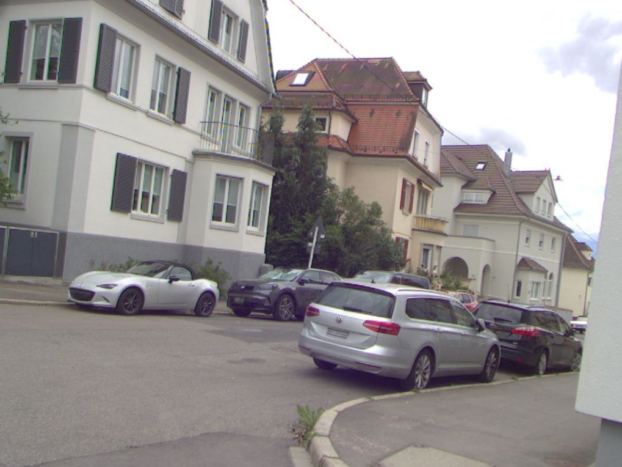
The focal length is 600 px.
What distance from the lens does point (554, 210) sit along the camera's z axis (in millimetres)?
58067

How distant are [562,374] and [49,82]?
17.8 m

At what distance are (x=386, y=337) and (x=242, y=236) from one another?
579 inches

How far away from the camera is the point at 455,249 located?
51.4 m

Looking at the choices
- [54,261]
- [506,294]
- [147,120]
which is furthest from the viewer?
[506,294]

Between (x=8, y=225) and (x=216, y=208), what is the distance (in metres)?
9.76

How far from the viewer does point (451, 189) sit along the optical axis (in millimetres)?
53694

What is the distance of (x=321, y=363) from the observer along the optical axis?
9337mm

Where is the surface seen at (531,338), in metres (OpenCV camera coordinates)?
(4.55, 2.08, 12.32)

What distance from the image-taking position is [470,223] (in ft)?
175

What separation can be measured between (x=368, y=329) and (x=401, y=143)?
88.9 ft

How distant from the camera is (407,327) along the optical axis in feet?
26.8

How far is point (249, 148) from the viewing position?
25.6 m

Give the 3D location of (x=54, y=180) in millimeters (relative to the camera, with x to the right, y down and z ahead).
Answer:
(-7267, -1455, 17205)

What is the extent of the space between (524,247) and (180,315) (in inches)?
1692

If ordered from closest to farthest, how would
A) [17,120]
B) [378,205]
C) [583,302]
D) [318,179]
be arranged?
1. [17,120]
2. [378,205]
3. [318,179]
4. [583,302]

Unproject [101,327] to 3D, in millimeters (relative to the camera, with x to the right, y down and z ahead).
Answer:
(-3607, 1560, 10323)

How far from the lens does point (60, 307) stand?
1352 centimetres

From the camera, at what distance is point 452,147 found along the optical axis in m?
61.9

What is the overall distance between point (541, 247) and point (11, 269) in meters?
49.9

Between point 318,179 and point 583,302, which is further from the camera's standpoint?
point 583,302

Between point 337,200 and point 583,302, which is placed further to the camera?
point 583,302

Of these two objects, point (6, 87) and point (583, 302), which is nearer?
point (6, 87)
